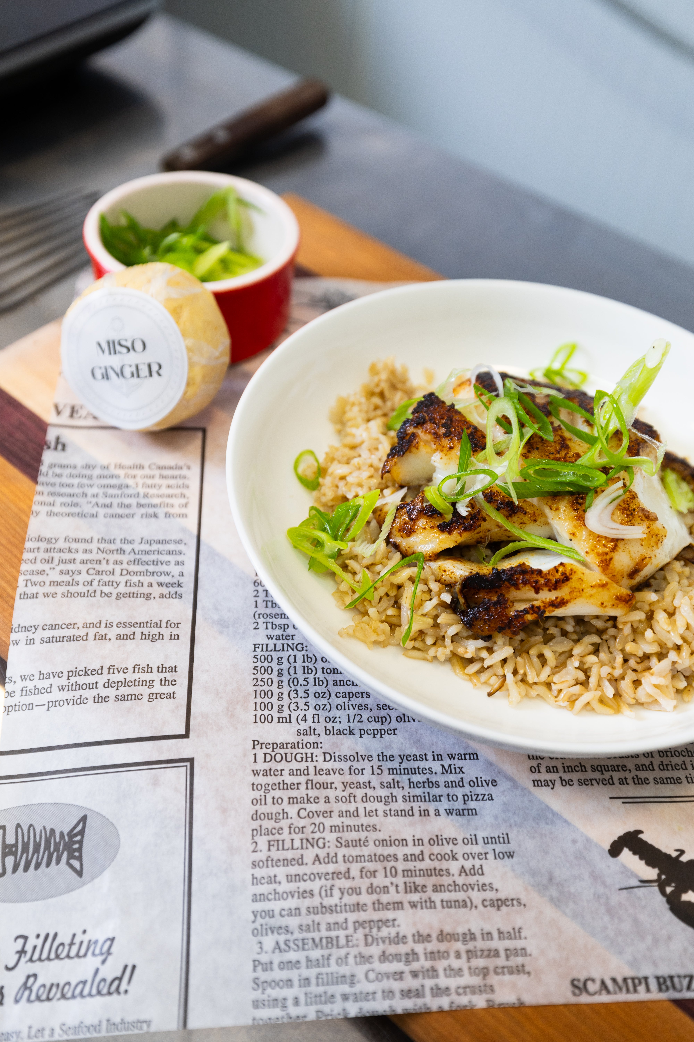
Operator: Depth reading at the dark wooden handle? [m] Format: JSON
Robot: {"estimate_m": 0.521}
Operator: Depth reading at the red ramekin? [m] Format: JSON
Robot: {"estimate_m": 0.426}
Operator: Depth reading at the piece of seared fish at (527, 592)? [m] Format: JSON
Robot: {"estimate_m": 0.305}
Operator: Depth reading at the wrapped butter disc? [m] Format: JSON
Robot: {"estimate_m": 0.360}
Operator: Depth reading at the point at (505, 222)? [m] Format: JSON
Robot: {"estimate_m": 0.539}
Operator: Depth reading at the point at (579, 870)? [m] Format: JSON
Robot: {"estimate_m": 0.291}
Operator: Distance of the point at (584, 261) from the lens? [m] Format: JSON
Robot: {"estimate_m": 0.519}
